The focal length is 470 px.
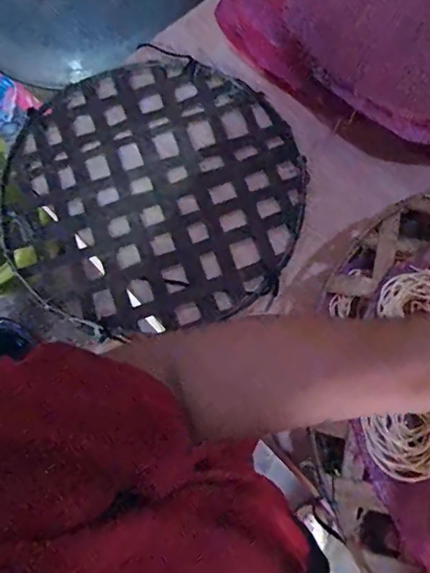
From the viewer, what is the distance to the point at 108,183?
56.8cm

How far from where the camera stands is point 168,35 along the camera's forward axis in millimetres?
605

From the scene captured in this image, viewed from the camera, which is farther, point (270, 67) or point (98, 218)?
point (270, 67)

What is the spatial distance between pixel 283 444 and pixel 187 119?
395 millimetres

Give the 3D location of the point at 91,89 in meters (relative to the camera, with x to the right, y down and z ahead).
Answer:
(-0.157, -0.255, 0.597)

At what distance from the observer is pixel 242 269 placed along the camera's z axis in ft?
1.733

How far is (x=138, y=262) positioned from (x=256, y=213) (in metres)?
0.148

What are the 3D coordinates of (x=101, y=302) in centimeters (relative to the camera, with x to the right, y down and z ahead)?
(-12.5, 1.6, 53.0)

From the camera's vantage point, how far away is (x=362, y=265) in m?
0.415

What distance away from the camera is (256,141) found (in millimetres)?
567

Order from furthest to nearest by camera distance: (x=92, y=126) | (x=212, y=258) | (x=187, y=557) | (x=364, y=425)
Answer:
(x=92, y=126)
(x=212, y=258)
(x=187, y=557)
(x=364, y=425)

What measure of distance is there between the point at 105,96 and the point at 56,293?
0.264m

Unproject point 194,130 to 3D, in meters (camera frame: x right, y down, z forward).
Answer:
(-0.026, -0.196, 0.576)

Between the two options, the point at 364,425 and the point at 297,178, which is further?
the point at 297,178

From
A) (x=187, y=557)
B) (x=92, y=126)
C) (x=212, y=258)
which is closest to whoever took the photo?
(x=187, y=557)

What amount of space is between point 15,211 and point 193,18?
0.351 metres

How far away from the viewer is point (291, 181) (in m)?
0.549

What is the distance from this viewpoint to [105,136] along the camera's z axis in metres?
0.587

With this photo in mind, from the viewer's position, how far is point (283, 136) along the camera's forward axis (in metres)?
0.564

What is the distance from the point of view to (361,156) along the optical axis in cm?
58.8

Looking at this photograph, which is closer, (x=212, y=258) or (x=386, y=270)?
(x=386, y=270)

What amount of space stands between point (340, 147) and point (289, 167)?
8.9cm
